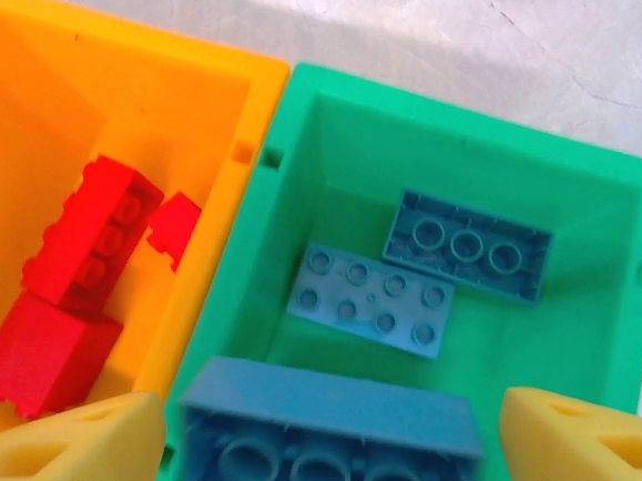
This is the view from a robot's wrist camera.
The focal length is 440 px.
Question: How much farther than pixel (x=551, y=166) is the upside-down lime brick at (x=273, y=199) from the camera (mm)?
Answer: Can't see any upside-down lime brick

Question: Is pixel (x=478, y=315) nearer than 400 mm to the camera or not? Return a boolean.
Answer: True

Question: Do you see a green bin anywhere? Return a boolean.
Answer: True

